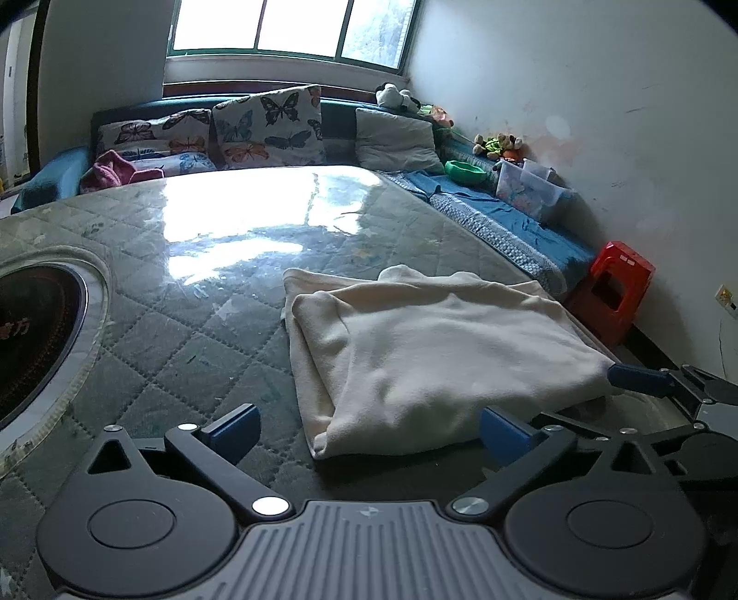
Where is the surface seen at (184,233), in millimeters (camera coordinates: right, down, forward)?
(-212, -105, 341)

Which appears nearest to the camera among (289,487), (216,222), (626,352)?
(289,487)

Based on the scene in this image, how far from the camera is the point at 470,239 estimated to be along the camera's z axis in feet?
1.548

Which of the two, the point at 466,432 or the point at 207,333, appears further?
the point at 207,333

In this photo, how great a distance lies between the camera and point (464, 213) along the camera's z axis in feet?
5.199

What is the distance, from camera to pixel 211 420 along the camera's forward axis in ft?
0.596

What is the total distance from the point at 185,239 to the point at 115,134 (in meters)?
1.555

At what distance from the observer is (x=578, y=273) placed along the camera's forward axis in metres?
1.417

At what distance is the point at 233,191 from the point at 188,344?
32.7 centimetres

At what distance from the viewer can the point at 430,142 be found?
2.076 metres

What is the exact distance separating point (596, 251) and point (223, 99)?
228.1cm

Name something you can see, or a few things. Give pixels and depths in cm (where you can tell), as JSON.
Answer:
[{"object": "round dark inset", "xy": [37, 332]}, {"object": "quilted table", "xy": [185, 332], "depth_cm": 22.8}, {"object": "cream garment", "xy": [429, 351], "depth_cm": 23.1}, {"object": "red stool", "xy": [618, 291], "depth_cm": 144.1}]

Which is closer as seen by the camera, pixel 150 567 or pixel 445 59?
pixel 150 567

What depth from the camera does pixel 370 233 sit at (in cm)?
41.9

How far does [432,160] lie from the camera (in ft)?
6.589

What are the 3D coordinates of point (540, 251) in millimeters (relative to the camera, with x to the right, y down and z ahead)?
(768, -337, 1392)

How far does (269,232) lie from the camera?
373mm

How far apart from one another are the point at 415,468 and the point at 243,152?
181.5cm
